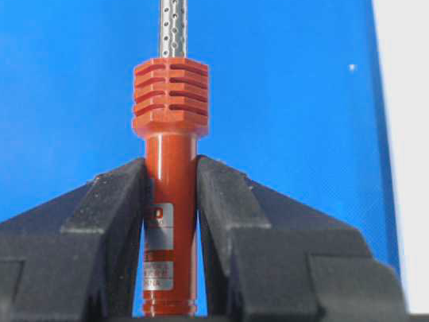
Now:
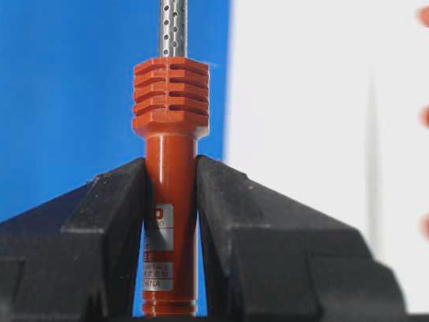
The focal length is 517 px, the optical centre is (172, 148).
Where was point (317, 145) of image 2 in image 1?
out of view
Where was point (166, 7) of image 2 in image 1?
moved
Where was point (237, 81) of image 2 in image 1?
[392, 76]
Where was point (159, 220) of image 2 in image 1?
moved
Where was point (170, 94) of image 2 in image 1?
moved
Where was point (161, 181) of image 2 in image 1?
moved
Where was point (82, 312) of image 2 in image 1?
on the gripper
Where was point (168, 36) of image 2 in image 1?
moved
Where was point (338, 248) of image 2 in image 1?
on the gripper
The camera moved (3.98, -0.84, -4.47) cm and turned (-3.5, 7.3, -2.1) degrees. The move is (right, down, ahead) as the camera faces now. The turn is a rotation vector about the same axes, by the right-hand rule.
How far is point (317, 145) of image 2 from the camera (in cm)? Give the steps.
In image 1: out of view, so can't triangulate
Depth ≈ 30.4 cm
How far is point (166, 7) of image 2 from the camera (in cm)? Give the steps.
In image 1: it moved, so can't triangulate
Depth ≈ 16.0 cm
